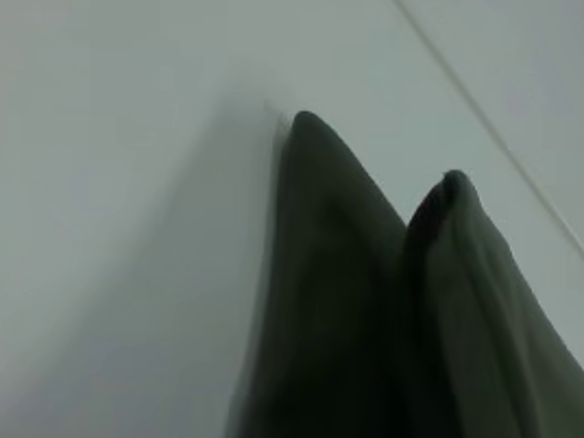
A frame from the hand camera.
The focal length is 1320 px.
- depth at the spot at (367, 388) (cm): 27.6
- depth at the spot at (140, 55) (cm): 27.3
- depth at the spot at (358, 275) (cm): 29.4
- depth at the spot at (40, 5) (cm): 25.0
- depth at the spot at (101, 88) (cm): 25.7
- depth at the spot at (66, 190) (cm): 23.6
